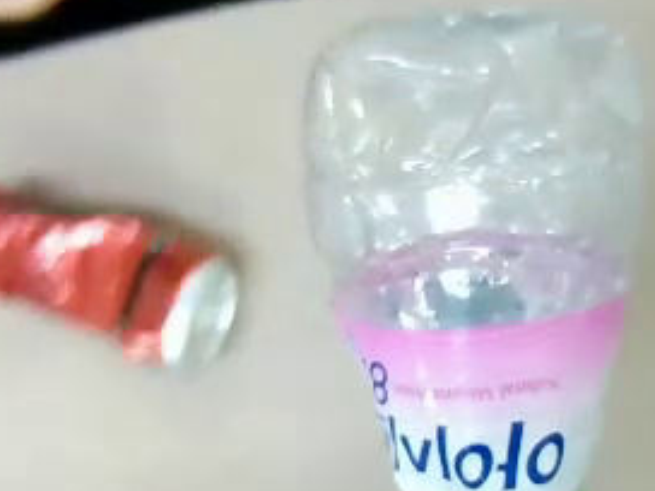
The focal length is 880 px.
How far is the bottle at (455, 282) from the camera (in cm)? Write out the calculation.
Physical span ≈ 3.6 cm
Edges: (335, 282), (627, 282)
Apparent span = 627 - 335 = 292 px
Distance = focal length × physical span / apparent span = 880 × 3.6 / 292 = 10.8 cm
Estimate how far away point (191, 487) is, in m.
0.39
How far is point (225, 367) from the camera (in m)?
0.38
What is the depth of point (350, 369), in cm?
37.0
